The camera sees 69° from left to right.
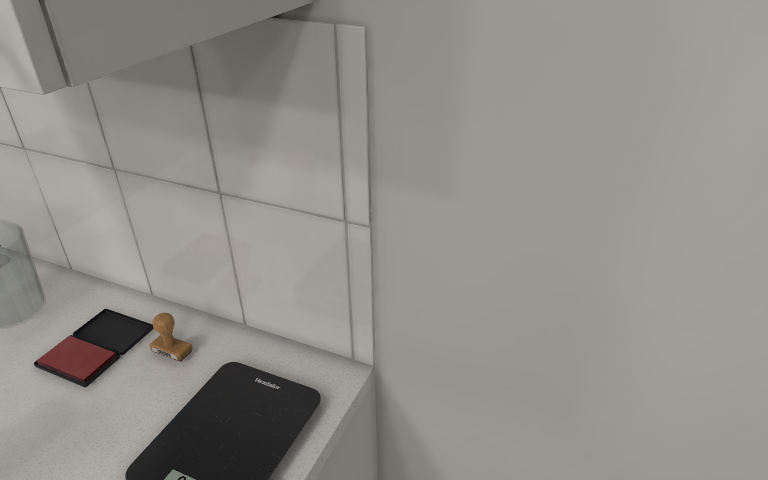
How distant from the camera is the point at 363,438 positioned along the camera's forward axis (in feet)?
2.898

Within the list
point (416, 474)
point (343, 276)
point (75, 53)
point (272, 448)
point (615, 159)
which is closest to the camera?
point (75, 53)

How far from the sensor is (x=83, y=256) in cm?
103.3

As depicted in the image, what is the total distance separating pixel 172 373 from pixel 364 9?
601 mm

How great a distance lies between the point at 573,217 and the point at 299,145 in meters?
0.338

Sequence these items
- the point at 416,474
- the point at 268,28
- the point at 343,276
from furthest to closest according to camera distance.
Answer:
the point at 416,474
the point at 343,276
the point at 268,28

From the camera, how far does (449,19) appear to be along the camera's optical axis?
0.547m

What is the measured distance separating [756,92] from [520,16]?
0.212m

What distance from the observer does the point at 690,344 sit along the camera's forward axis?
0.620 m

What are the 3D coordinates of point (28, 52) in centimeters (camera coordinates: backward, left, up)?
(-32.8, 21.0, 11.1)

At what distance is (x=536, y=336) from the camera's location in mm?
703

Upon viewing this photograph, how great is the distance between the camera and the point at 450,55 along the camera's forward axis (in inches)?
22.23

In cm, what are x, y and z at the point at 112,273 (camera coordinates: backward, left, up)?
(-102.2, 50.0, -6.2)

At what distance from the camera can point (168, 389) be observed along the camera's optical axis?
82.2 cm

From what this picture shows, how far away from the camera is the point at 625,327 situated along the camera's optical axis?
0.643m

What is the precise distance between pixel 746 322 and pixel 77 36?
2.145ft

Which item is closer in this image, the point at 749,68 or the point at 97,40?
the point at 97,40

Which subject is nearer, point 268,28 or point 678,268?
point 678,268

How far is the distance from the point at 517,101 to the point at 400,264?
0.269 metres

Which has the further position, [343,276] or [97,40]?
[343,276]

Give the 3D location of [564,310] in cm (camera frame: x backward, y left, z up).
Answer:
(-66.6, -21.6, -8.4)

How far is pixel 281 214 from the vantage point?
769 millimetres

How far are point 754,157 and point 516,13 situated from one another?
0.251 meters
